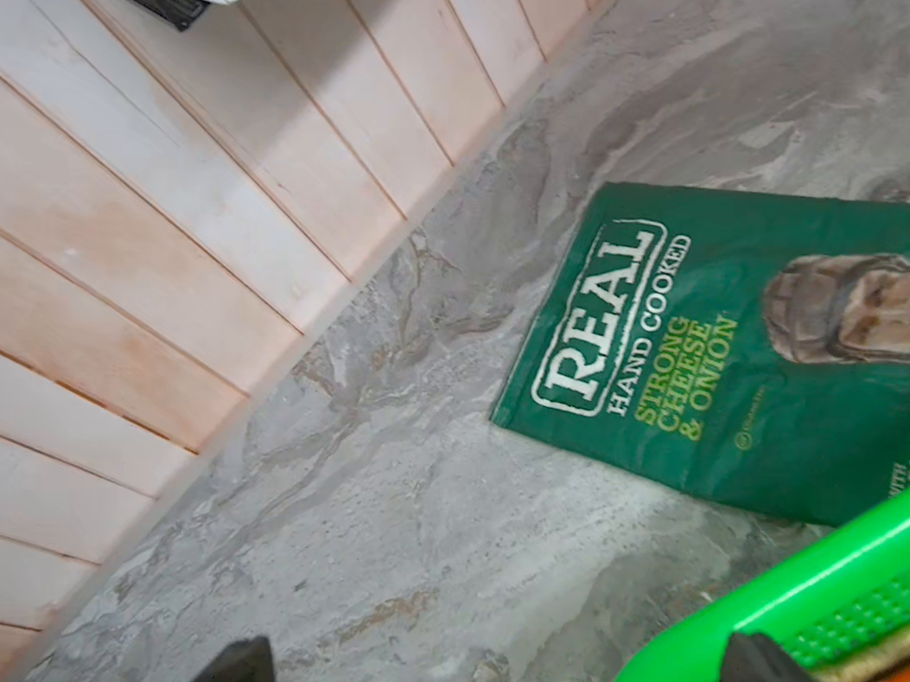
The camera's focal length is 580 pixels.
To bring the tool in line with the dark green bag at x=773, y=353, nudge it right.
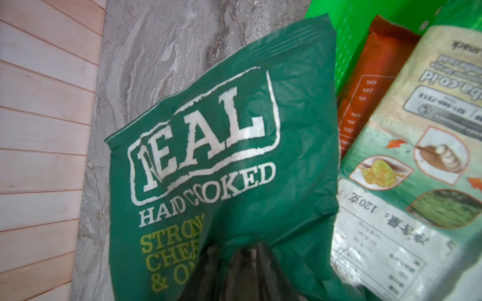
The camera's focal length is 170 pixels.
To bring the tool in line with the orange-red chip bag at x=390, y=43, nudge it right.
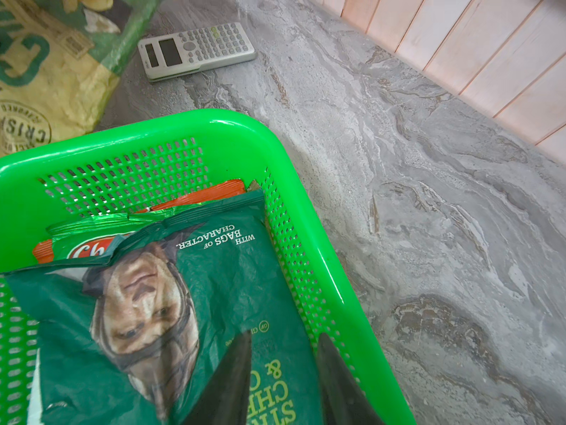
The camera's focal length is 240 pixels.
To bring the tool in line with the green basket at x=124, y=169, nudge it left.
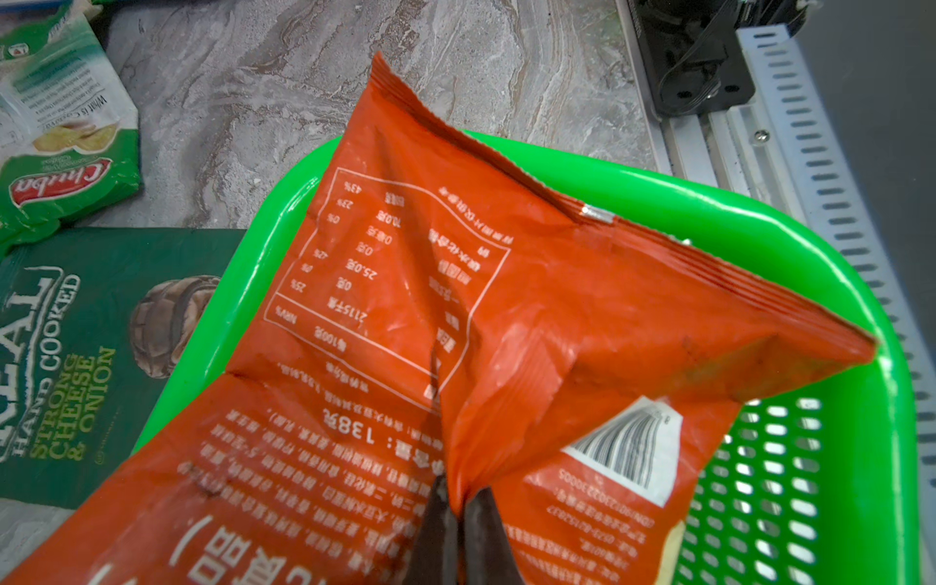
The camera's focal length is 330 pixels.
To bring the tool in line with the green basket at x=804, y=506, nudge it right.
